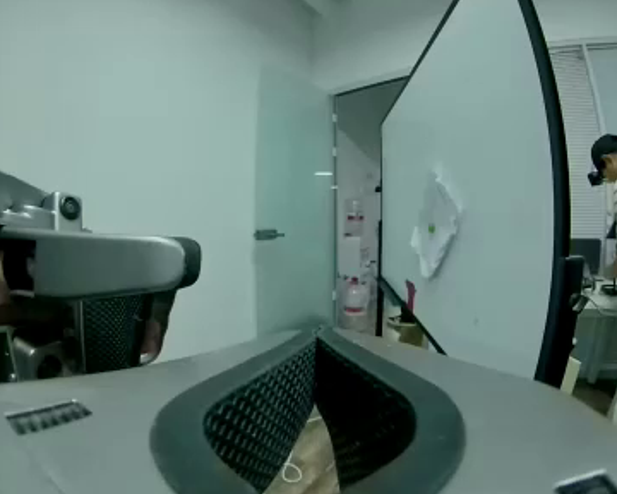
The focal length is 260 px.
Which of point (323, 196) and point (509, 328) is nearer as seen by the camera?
point (509, 328)

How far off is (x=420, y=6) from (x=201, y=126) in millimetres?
2082

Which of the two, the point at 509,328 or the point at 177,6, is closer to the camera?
the point at 509,328

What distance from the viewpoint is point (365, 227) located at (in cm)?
278.1

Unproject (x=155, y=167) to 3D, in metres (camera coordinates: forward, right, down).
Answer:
(1.310, -0.879, -0.423)

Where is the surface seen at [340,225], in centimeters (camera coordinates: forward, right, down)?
(249.3, 30.7, -20.4)

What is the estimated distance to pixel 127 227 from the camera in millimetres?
1253

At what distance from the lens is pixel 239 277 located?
1.794m

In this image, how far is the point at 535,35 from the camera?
0.688 ft

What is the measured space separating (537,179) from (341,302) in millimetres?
2428

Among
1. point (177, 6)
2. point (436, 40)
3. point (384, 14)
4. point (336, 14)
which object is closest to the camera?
point (436, 40)

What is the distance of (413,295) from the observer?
2.798 feet

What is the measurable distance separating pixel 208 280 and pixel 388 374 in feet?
5.560

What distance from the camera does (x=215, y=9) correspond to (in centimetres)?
133.7

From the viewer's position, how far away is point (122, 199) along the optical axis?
1216 millimetres

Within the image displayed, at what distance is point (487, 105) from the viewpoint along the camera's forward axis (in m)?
0.372

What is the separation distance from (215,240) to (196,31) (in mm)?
1429

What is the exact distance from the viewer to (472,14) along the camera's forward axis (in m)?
0.337

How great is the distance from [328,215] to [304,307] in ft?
2.793

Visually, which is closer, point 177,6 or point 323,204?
point 177,6

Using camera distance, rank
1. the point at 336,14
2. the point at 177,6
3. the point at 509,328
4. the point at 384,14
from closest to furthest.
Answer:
the point at 509,328 < the point at 177,6 < the point at 384,14 < the point at 336,14

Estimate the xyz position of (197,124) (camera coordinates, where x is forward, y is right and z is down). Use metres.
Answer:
(1.444, -0.710, -0.748)

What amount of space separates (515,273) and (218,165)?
5.404ft
